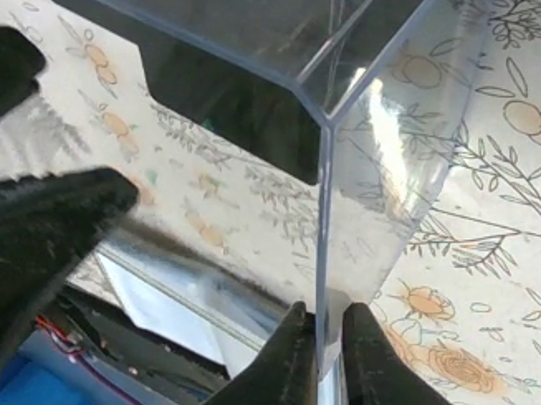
which farther pixel (30,22) vs pixel (111,314)	pixel (111,314)
pixel (257,240) observed depth (inches)	11.0
pixel (30,151) depth value (inches)	14.1
pixel (493,33) z distance from camera (inches)	5.5
nearer to lens (pixel (141,30) / pixel (354,347))	pixel (354,347)
